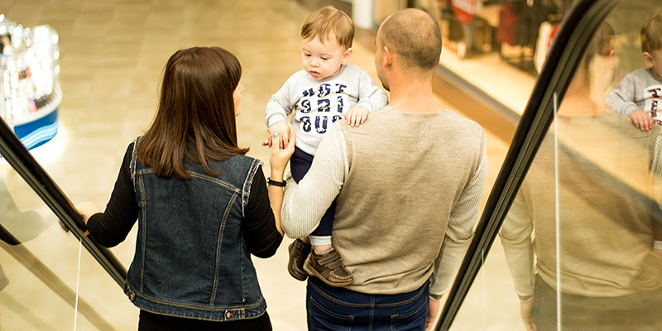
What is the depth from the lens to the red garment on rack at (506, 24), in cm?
630.5
